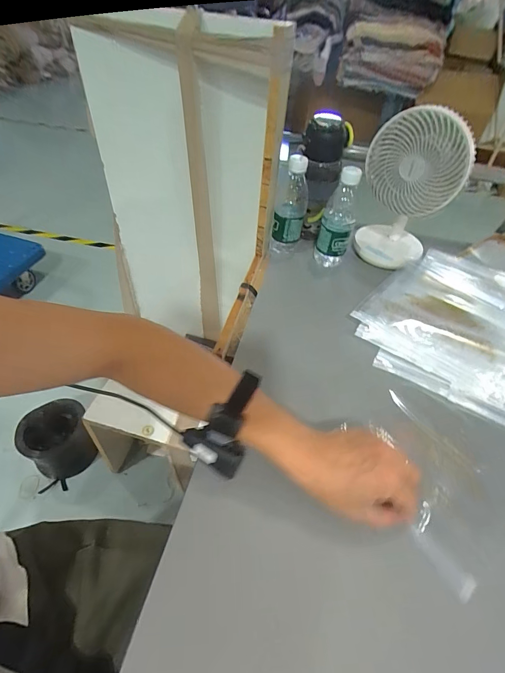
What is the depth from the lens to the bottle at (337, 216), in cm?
62.1
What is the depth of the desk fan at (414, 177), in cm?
59.9
